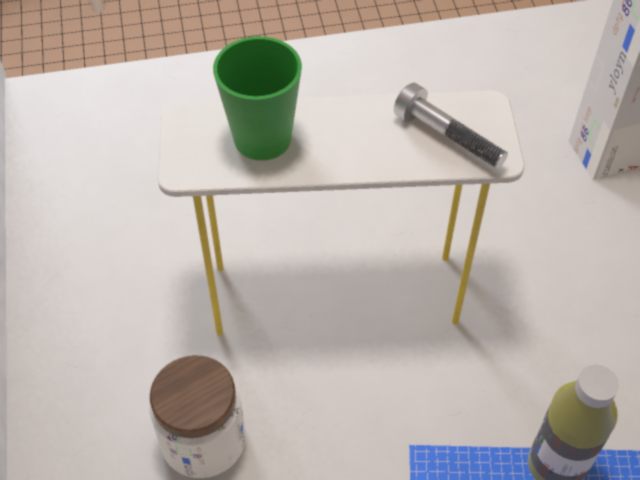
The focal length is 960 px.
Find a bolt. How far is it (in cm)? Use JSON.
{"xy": [445, 124], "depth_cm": 74.9}
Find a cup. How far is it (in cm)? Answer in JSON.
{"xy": [259, 76], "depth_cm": 74.7}
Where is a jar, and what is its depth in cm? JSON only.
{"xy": [197, 416], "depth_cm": 77.7}
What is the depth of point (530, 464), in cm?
84.4
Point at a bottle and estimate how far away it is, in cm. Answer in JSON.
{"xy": [575, 426], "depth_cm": 74.6}
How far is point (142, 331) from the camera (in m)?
0.934
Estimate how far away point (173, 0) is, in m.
2.257
